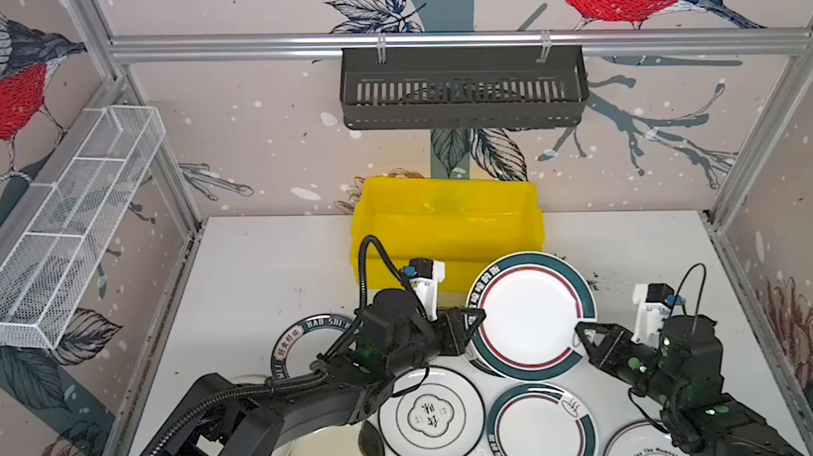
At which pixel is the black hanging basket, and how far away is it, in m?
(439, 88), 1.097 m
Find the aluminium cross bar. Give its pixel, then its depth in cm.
(720, 39), 95.3 cm
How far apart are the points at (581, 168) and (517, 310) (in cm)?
48.6
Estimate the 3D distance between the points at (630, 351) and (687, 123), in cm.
60.2
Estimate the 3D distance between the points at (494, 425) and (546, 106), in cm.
55.2
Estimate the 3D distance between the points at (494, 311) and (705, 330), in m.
0.31
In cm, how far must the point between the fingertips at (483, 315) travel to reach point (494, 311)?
1.9
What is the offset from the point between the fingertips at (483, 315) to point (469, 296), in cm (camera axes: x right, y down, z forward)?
-2.2, -3.0, -0.7
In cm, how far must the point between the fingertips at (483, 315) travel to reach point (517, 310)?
5.5
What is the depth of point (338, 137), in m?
1.15
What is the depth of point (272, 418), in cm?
49.0
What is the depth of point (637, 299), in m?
0.79
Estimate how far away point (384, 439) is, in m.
0.89
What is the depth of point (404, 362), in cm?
75.5
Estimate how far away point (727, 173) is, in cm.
121.5
